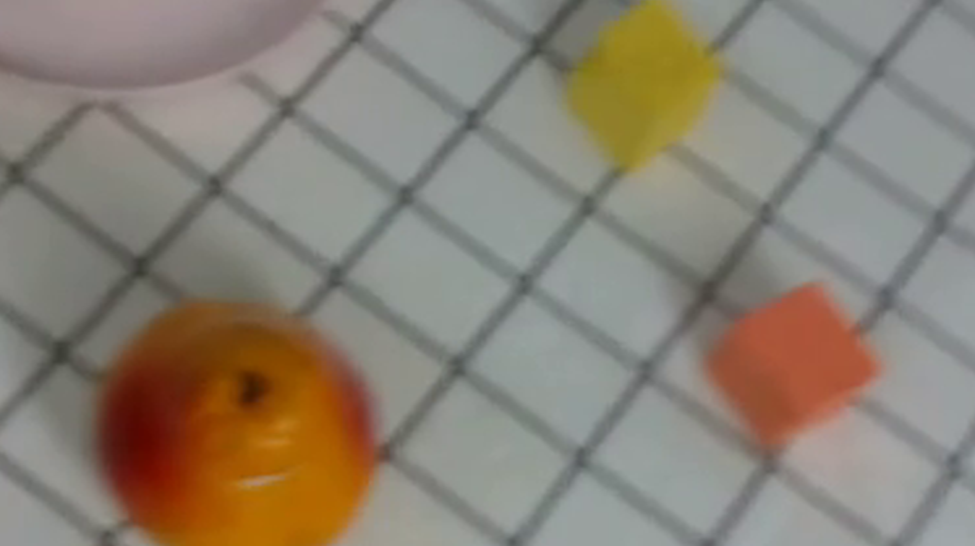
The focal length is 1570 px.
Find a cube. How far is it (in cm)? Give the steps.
Location: (793, 364)
Endpoints: (735, 406), (848, 321)
Apparent span = √((848 − 735)² + (406 − 321)²) = 141 px
True span ≈ 4.2 cm
Depth = focal length × true span / apparent span = 1570 × 4.2 / 141 = 46.8 cm
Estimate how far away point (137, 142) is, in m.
0.486
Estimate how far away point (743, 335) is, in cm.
47.1
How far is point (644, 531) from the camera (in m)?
0.470
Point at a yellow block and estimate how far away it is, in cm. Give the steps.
Location: (641, 90)
Endpoints: (589, 128), (698, 38)
Apparent span = √((698 − 589)² + (128 − 38)²) = 141 px
True span ≈ 4.2 cm
Depth = focal length × true span / apparent span = 1570 × 4.2 / 141 = 46.8 cm
